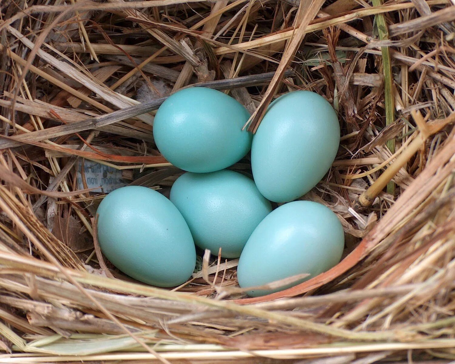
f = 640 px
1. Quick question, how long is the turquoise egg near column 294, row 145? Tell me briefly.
I'd say 2.9 cm.
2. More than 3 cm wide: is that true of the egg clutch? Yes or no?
yes
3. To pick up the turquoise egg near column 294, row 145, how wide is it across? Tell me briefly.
About 2.0 cm across.
